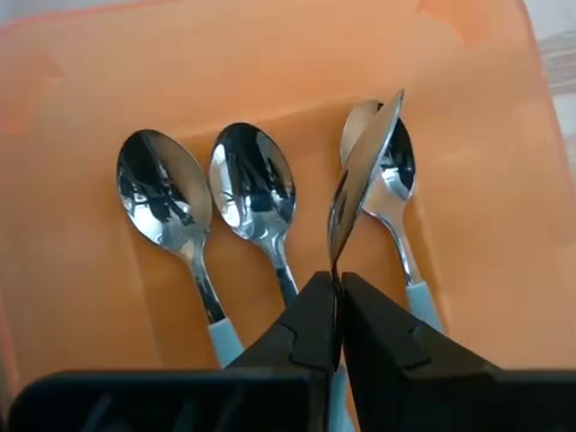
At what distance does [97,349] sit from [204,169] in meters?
0.07

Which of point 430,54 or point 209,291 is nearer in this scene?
point 209,291

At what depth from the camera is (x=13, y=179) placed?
13.7 cm

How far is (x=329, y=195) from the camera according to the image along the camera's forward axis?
15.0cm

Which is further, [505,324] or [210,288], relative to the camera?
[505,324]

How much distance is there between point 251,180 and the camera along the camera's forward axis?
0.429ft

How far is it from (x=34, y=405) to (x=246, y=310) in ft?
0.35

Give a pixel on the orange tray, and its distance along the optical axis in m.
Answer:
[490,143], 0.159 m

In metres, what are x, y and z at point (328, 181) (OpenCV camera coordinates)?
(0.016, -0.013, 0.150)

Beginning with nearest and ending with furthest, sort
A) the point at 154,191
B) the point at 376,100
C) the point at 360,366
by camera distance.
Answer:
the point at 360,366
the point at 154,191
the point at 376,100

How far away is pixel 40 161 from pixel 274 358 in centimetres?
12.3

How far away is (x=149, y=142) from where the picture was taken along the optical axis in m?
0.13

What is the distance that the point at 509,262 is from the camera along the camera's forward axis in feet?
0.52

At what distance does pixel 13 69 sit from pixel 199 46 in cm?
6.5

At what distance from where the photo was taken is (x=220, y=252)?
5.54 inches

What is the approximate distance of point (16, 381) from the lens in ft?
0.44

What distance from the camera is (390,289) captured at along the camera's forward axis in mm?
149

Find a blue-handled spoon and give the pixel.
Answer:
(364, 168)

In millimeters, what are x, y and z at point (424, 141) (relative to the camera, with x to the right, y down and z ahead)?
(55, -30, 155)
